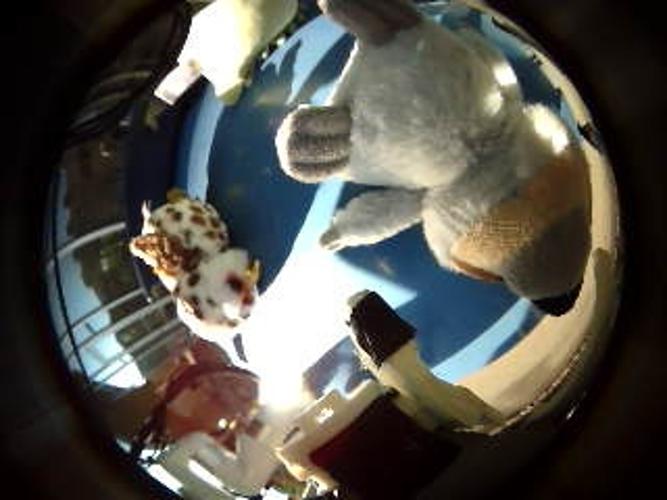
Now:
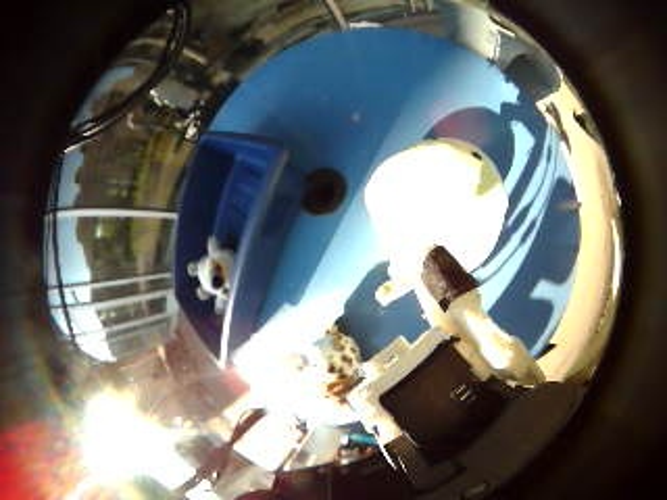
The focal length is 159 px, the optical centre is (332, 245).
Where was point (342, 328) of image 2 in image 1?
[211, 201]
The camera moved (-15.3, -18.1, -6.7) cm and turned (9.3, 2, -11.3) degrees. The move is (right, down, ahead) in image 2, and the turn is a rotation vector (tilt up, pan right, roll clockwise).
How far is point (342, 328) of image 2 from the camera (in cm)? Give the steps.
Same point in image 1: (211, 201)
Lens distortion: too large to triangulate
Estimated depth ≈ 22.7 cm
